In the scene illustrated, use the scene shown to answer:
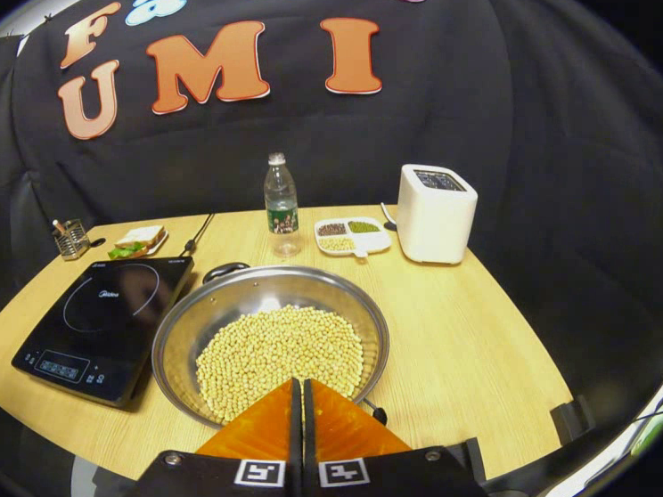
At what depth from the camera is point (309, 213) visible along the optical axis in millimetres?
813

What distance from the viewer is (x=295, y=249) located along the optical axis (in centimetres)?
59.7

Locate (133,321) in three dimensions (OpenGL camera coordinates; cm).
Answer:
(-28.6, -11.9, -32.9)

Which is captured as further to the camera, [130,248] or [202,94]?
[202,94]

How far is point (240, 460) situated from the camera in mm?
60

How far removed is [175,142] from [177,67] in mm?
290

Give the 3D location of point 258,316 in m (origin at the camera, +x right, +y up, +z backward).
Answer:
(-0.104, -0.113, -0.395)

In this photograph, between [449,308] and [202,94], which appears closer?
[449,308]

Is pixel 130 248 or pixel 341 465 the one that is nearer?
pixel 341 465

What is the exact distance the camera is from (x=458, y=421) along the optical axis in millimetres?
241

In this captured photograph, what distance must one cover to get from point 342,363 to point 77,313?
0.444 m

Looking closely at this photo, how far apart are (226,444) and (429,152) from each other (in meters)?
0.965

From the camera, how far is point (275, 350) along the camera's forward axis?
1.142 feet

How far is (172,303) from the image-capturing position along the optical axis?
38.5 centimetres

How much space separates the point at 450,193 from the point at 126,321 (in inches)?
22.90

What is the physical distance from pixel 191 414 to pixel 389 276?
414 mm

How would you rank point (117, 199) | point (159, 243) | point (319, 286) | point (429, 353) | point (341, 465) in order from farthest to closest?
point (117, 199) → point (159, 243) → point (319, 286) → point (429, 353) → point (341, 465)

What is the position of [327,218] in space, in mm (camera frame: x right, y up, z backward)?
(-10, 92, -773)

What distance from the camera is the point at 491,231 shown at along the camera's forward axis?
0.937 meters

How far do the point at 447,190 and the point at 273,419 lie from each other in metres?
0.498

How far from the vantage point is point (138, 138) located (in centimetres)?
70.3

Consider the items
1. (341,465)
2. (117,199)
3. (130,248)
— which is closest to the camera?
(341,465)

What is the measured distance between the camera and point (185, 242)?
66.6 cm
